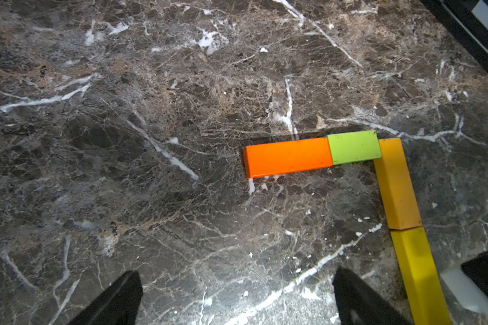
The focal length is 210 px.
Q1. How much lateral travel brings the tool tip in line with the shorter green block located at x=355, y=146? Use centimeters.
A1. Right by 13 cm

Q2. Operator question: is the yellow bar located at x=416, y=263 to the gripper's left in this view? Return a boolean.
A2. False

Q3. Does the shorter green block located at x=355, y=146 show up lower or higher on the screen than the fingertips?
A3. Higher

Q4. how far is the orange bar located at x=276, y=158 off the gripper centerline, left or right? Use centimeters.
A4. Right by 4 cm

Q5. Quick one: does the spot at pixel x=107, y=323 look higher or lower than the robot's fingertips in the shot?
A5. Lower

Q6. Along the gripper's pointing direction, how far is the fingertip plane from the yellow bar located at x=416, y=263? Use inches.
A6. 3 in

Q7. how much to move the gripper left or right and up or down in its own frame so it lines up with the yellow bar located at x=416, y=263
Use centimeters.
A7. Right by 18 cm, down by 10 cm

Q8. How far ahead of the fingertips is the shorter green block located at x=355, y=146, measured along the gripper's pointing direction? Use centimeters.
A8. 14 cm

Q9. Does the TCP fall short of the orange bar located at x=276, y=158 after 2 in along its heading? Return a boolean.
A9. True

